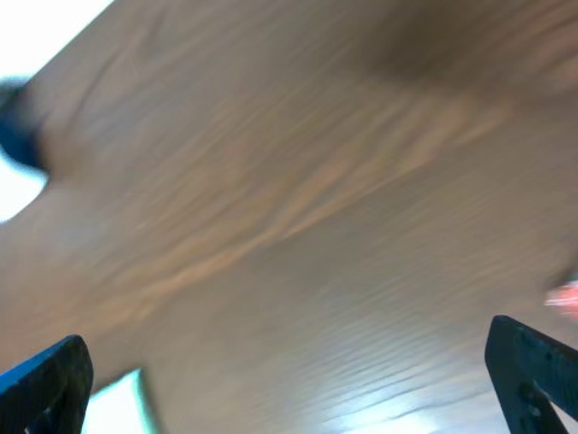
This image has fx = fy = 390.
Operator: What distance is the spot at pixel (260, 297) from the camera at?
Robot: Roughly 34.8 centimeters.
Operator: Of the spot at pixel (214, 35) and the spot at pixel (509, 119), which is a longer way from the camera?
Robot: The spot at pixel (214, 35) is further.
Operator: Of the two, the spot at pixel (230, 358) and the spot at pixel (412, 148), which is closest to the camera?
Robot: That would be the spot at pixel (412, 148).
